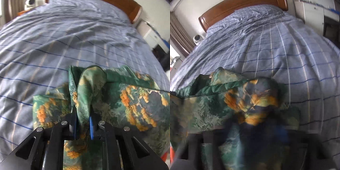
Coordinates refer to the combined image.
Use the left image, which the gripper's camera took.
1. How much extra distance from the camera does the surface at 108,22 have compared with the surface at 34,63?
Roughly 388mm.
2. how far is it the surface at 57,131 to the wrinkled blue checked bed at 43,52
Roughly 221mm.
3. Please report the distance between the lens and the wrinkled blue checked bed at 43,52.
Roughly 204mm.
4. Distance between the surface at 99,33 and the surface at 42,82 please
Roughly 395mm.
